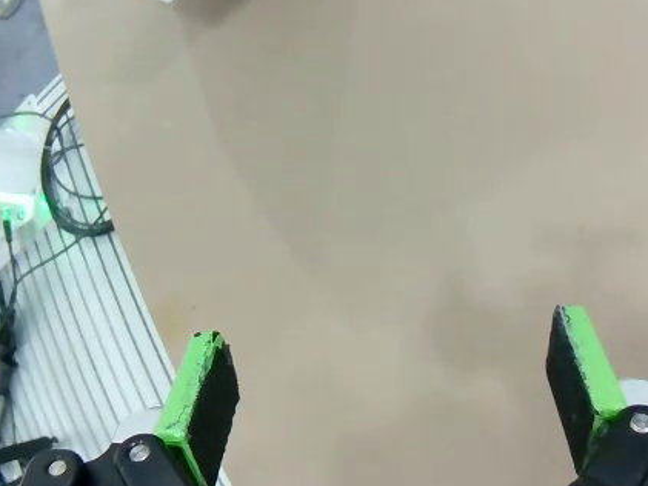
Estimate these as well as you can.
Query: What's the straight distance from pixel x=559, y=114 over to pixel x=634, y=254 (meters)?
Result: 0.100 meters.
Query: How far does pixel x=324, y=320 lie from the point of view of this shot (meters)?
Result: 0.376 meters.
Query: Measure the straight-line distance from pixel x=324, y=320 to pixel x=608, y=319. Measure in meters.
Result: 0.184 meters.
